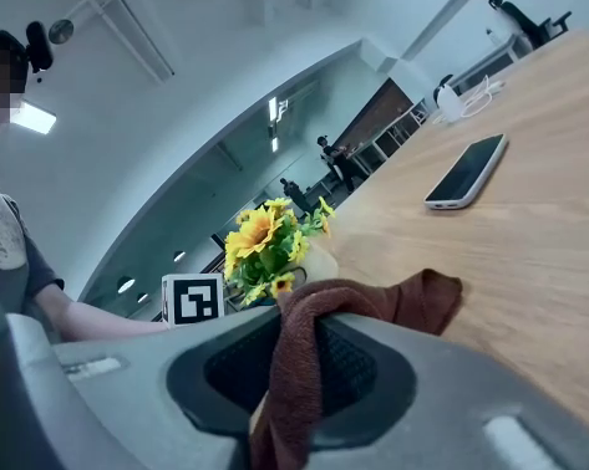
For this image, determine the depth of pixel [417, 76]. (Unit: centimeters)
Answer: 194.8 cm
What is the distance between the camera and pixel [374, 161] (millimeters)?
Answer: 4533 mm
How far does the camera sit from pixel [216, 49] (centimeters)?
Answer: 176.1 cm
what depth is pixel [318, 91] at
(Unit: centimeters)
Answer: 403.1 cm
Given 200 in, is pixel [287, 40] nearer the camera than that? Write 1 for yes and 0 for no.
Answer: 1
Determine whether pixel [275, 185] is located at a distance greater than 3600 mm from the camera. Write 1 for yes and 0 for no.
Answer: 1
